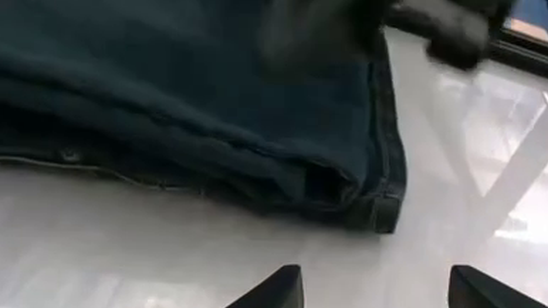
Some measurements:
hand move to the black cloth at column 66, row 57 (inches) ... left 5, then up 2, then forward 5
